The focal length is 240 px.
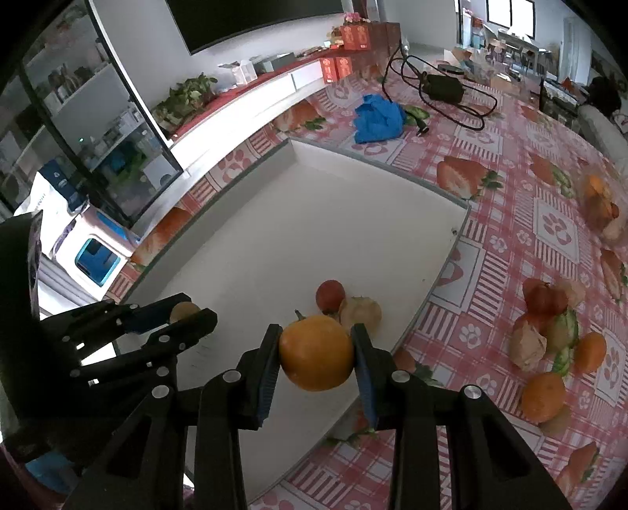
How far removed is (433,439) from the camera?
45mm

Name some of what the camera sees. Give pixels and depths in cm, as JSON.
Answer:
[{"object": "glossy round orange", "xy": [316, 352], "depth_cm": 9.1}, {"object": "red tomato", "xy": [331, 295], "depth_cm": 16.2}, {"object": "papery husked fruit", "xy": [362, 312], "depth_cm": 14.8}]

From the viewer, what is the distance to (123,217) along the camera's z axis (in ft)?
3.542

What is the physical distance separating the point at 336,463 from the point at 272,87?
6.497 feet

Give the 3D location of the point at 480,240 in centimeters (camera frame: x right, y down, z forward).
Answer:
(14.9, -2.5, 18.2)

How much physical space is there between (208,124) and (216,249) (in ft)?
4.789

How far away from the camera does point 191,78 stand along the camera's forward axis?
108.1cm

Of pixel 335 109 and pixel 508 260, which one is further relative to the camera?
pixel 335 109

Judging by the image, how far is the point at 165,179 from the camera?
1.219 meters

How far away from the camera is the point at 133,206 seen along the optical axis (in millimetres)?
1123

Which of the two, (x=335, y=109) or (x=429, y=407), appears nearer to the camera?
(x=429, y=407)

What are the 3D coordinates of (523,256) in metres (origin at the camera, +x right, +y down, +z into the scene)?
(0.194, -0.010, 0.164)

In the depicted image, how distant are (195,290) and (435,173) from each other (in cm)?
27.7

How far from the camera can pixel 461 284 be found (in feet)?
0.550

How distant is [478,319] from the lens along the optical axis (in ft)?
0.496

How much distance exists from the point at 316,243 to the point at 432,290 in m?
0.107

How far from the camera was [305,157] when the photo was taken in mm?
259
